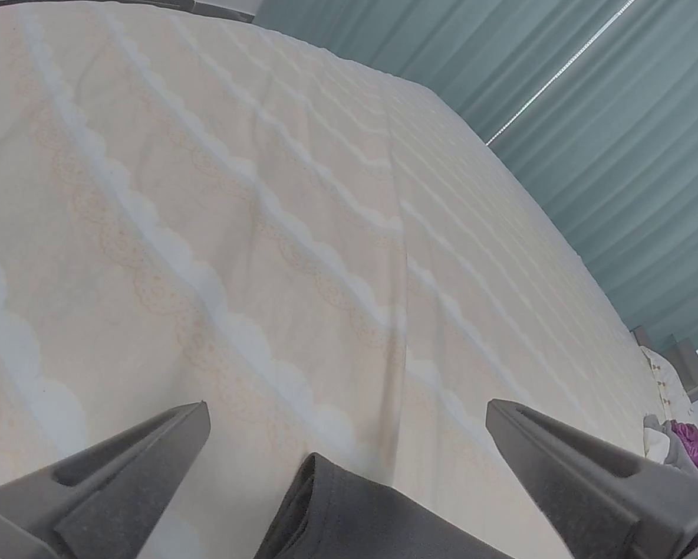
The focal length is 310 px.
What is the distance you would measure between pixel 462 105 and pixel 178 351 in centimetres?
157.8

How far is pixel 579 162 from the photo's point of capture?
113.4 cm

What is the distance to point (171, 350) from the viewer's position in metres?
0.108

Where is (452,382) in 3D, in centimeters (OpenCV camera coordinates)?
(7.0, 7.0, 19.8)

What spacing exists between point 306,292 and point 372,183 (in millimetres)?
154

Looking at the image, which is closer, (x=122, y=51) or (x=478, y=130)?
(x=122, y=51)

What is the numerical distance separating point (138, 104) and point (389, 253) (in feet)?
0.689

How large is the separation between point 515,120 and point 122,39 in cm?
150.2

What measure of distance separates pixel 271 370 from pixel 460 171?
1.666 ft

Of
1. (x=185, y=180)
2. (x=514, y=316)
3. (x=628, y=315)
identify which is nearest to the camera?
(x=185, y=180)

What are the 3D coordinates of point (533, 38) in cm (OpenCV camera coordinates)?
(82.6, -105.5, 98.8)

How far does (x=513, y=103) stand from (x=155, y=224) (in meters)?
1.549

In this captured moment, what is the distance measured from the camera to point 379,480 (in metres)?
0.131

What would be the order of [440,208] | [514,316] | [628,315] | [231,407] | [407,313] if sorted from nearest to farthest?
[231,407] < [407,313] < [514,316] < [440,208] < [628,315]

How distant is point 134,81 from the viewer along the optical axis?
16.9cm

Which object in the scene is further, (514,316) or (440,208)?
(440,208)

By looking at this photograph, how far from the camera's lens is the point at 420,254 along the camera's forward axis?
0.852 feet

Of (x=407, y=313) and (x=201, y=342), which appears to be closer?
(x=201, y=342)

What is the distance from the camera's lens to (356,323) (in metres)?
0.175

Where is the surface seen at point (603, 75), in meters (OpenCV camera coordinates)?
(1.110, -0.861, 0.910)

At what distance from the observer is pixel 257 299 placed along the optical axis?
0.146 m

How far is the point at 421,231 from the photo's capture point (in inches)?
11.21

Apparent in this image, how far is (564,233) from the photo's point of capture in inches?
51.48
